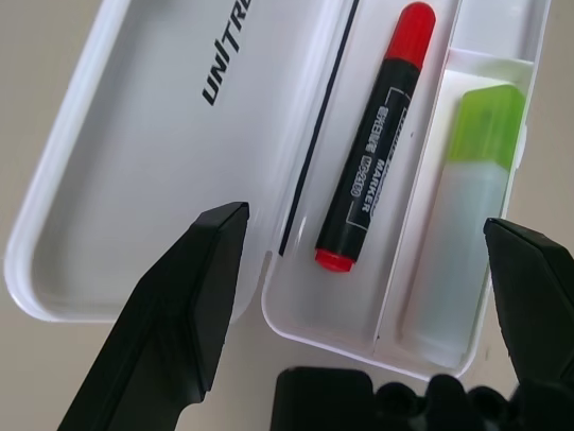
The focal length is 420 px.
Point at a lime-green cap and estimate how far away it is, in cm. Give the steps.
Position in the image: (491, 111)
Endpoints: (456, 117), (518, 131)
Apparent size = √((518 − 456)² + (131 − 117)²) = 64 px
Physical size ≈ 2.6 cm
Depth = focal length × physical size / apparent size = 420 × 2.6 / 64 = 17.1 cm
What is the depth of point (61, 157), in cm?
10.2
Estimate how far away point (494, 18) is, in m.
0.190
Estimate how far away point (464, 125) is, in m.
0.174
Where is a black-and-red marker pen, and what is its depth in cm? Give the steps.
Position in the image: (364, 173)
Endpoints: (330, 270), (424, 3)
Apparent size = √((424 − 330)² + (270 − 3)²) = 283 px
Physical size ≈ 12.5 cm
Depth = focal length × physical size / apparent size = 420 × 12.5 / 283 = 18.6 cm
